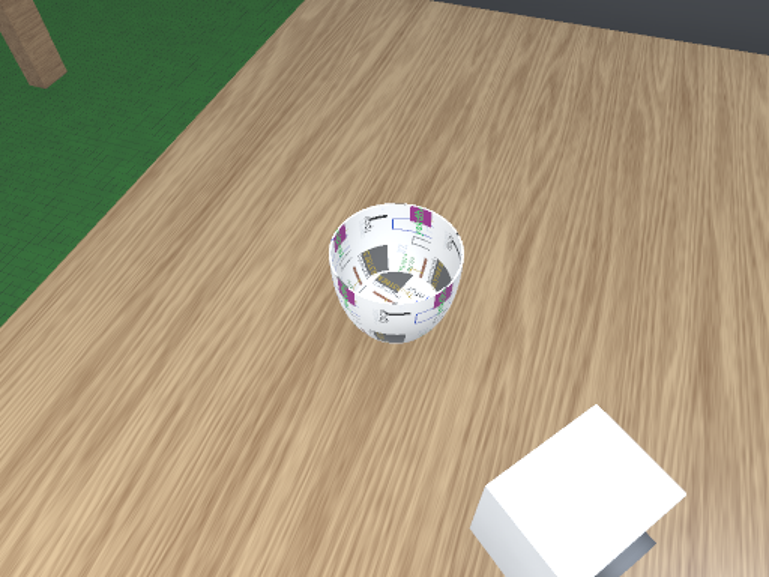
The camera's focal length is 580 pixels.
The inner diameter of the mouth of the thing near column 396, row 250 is 80 mm.
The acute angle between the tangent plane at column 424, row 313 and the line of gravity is 3 degrees.
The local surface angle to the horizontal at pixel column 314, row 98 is 0 degrees.
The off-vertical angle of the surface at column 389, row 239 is 10 degrees.
